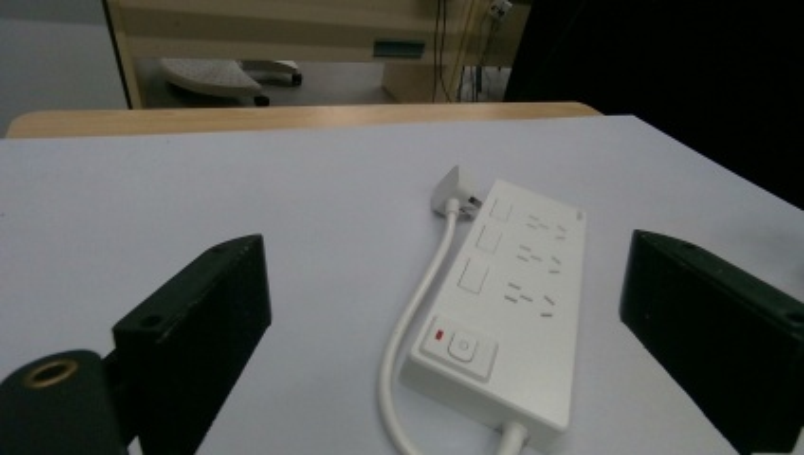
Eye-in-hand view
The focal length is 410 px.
Find the depth of the power strip. Give it in meters. Format: JSON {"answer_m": 0.215}
How wide must the gripper open to fit around the power strip in meters? Format: JSON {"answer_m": 0.085}
How far back from the lens is the plug @ 456,184 in meters? Format: JSON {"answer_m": 0.334}
